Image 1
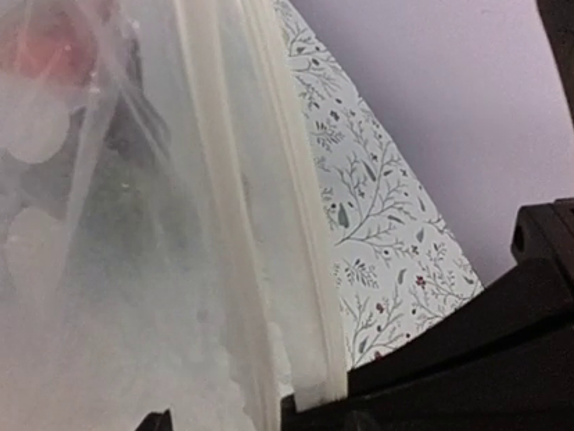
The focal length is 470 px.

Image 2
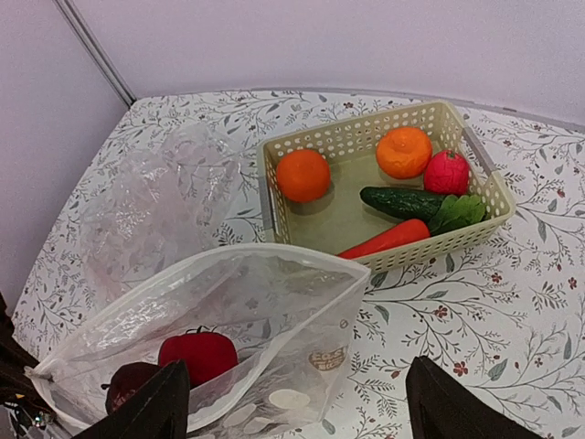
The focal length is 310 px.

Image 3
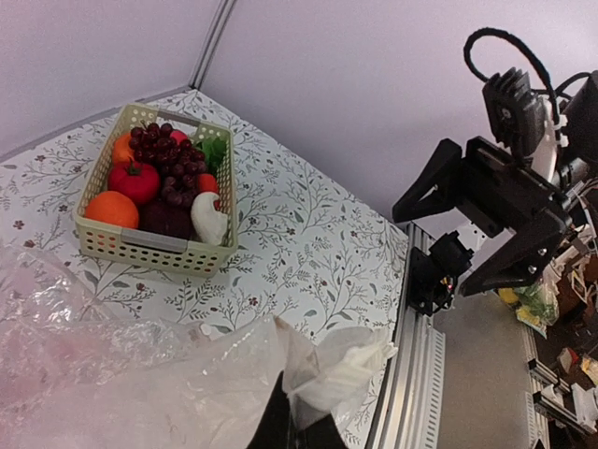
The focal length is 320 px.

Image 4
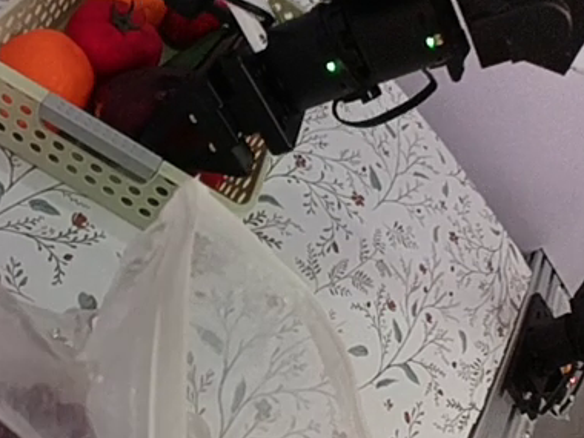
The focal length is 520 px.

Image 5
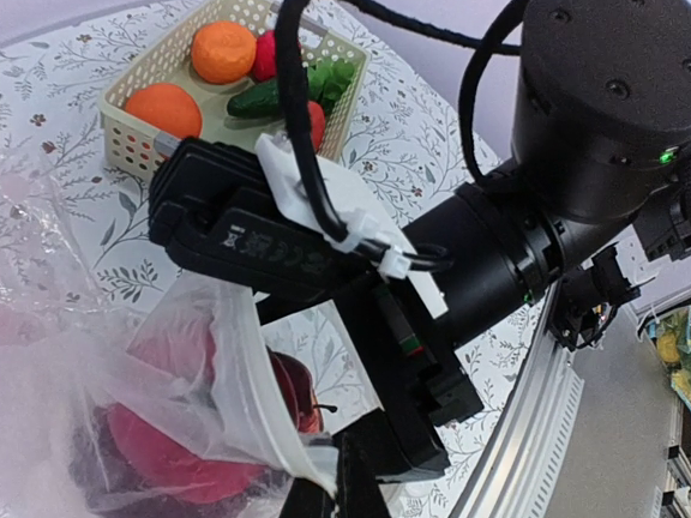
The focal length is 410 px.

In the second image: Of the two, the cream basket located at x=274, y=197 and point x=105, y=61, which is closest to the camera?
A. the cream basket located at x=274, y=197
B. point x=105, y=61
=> A.
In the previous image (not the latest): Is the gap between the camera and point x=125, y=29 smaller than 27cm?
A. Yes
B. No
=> B.
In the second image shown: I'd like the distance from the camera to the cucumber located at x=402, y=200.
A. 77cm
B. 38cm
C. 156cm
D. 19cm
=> B.
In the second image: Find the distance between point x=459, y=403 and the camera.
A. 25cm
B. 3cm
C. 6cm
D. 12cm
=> C.
